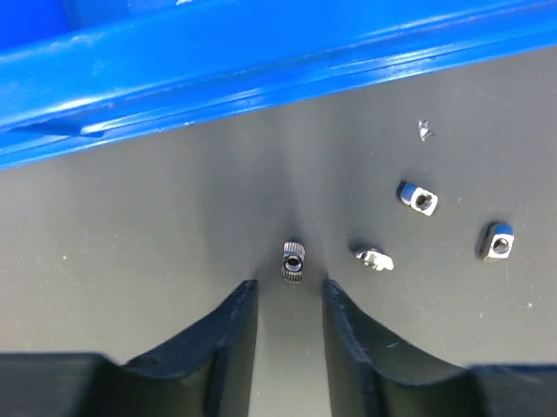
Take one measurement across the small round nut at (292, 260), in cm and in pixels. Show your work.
Actual span ≈ 1.6 cm
Opposite edges: (290, 281), (295, 242)
Apparent span = √((295 - 290)² + (281 - 242)²) = 39 px
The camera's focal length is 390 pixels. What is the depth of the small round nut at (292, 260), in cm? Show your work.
Distance from the camera = focal length × actual span / apparent span = 390 × 1.6 / 39 = 16.0 cm
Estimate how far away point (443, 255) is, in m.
0.148
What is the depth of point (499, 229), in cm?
14.1
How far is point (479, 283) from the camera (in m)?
0.150
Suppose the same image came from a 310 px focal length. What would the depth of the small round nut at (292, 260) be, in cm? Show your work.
Distance from the camera = focal length × actual span / apparent span = 310 × 1.6 / 39 = 12.7 cm
